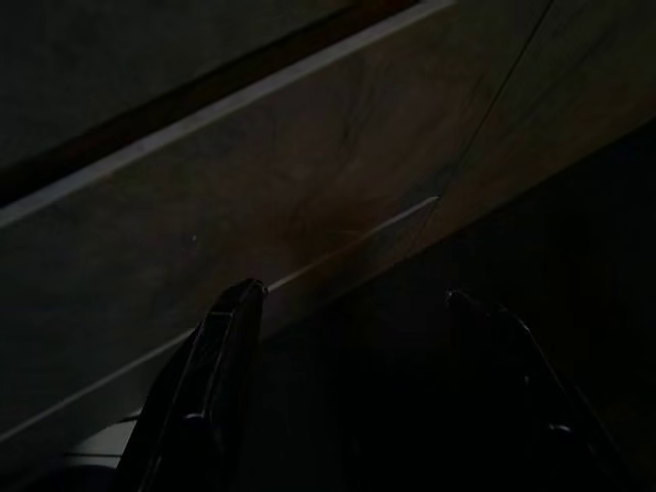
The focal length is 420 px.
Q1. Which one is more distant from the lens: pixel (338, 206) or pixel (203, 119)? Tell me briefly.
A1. It would be pixel (338, 206).

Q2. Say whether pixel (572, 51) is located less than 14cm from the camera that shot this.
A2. No.

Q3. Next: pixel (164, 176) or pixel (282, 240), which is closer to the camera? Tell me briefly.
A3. That's pixel (164, 176).

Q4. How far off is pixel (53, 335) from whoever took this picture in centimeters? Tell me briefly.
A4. Maybe 24.9cm.

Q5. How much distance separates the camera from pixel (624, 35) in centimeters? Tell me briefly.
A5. 30.9cm from the camera.

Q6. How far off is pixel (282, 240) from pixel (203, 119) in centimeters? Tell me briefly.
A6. I get 15.3cm.

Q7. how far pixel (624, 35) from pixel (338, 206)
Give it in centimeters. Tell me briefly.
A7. Straight line: 25.0cm.

